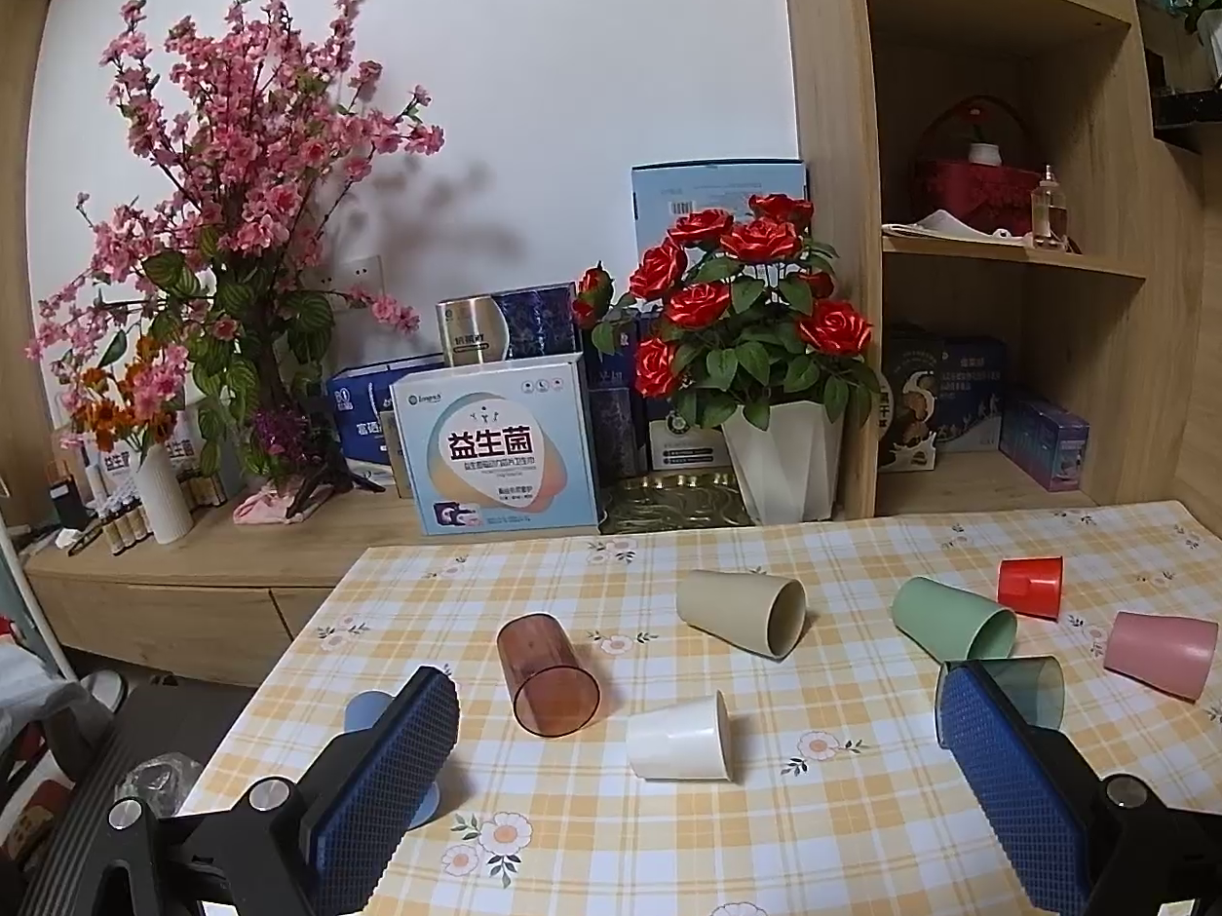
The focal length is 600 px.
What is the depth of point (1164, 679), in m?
0.386
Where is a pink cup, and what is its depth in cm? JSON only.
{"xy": [1157, 650], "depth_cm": 39.3}
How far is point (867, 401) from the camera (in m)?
0.640
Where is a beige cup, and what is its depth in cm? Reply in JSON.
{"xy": [750, 611], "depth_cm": 49.8}
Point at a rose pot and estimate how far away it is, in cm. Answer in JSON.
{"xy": [788, 466], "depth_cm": 73.3}
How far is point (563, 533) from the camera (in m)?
0.823
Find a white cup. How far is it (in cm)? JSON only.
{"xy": [675, 743], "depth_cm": 37.6}
